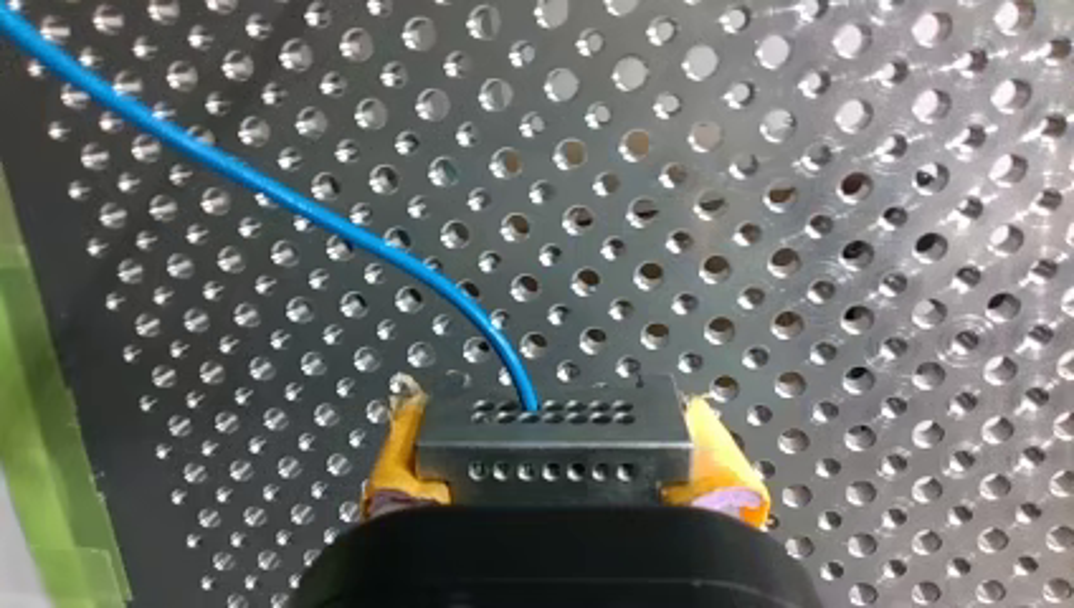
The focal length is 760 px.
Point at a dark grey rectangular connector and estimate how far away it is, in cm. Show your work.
Pixel: (593, 449)
Edge pixels: (418, 445), (687, 440)
Apparent size = sqrt((687 - 418)**2 + (445 - 440)**2) = 269 px
Physical size ~ 4.3 cm
Distance from the camera = focal length * physical size / apparent size = 760 * 4.3 / 269 = 12.1 cm
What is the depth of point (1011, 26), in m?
0.200
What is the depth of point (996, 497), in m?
0.244
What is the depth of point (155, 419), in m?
0.289
